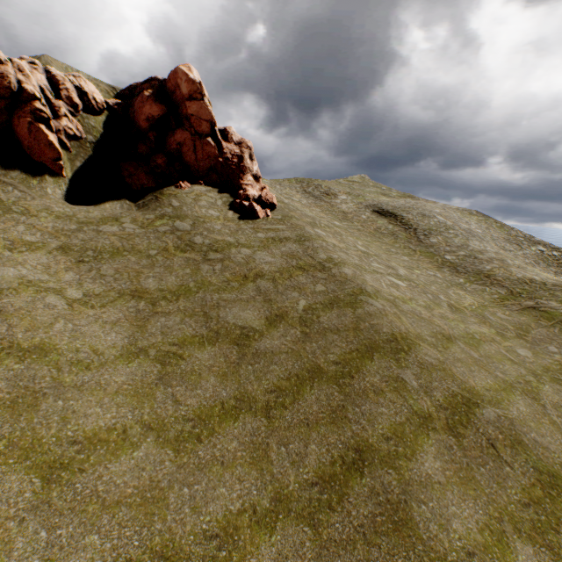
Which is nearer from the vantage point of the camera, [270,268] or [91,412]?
[91,412]

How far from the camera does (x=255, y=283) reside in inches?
591

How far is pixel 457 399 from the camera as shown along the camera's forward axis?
11250 mm

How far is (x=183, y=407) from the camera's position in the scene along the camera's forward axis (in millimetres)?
9484

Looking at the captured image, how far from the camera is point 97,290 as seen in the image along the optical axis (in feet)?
40.7

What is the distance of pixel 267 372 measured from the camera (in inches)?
436

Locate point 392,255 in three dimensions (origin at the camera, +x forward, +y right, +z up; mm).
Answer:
(27375, 10822, 2438)

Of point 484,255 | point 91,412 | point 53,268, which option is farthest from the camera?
point 484,255

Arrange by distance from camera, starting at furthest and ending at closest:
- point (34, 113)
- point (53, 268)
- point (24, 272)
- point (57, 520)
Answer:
point (34, 113) > point (53, 268) > point (24, 272) > point (57, 520)

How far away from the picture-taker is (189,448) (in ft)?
28.1

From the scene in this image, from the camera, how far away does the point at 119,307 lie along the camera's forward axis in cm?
1209

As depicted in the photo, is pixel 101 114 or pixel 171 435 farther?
pixel 101 114

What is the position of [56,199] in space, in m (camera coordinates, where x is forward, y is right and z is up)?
(16.30, -13.01, 4.71)

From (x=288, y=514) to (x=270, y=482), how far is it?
894 millimetres

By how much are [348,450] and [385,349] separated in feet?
16.0

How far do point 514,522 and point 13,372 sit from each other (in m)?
15.6

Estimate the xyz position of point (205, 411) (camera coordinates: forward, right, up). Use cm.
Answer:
(957, -256, -444)

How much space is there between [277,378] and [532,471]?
9.27 meters

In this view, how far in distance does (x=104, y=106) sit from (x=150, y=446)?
939 inches

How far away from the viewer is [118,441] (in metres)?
8.15

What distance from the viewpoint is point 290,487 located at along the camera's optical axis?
323 inches

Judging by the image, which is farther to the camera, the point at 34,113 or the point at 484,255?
the point at 484,255

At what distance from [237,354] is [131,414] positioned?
13.6 ft
